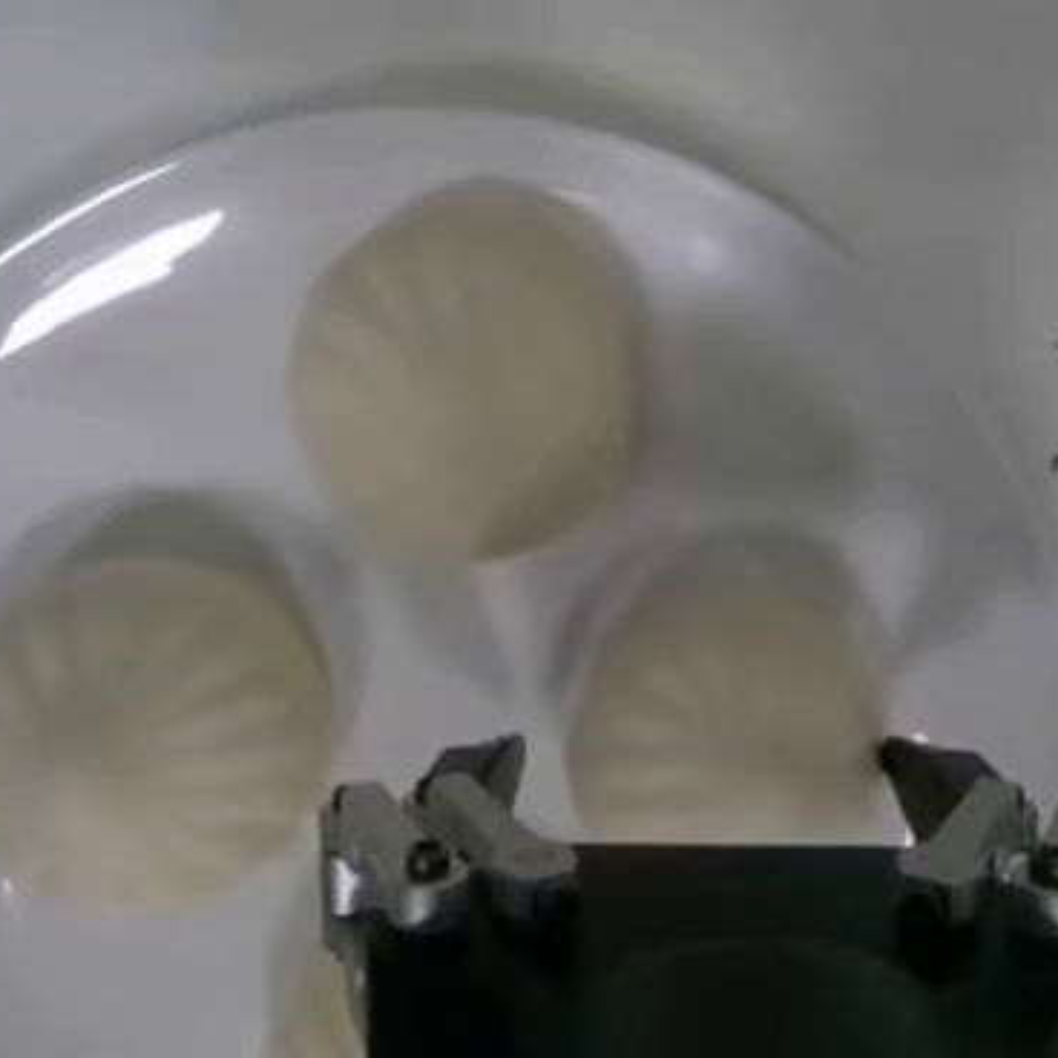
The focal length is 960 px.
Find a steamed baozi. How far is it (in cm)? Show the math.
Position in the image: (139, 711)
Opposite edges: (133, 559), (133, 907)
Span in the image = 907 - 559 = 348 px
True span ≈ 7.3 cm
Depth = focal length * true span / span in the image = 960 * 7.3 / 348 = 20.1 cm
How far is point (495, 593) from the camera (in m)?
0.243
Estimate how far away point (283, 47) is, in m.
0.238
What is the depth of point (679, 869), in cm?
15.8
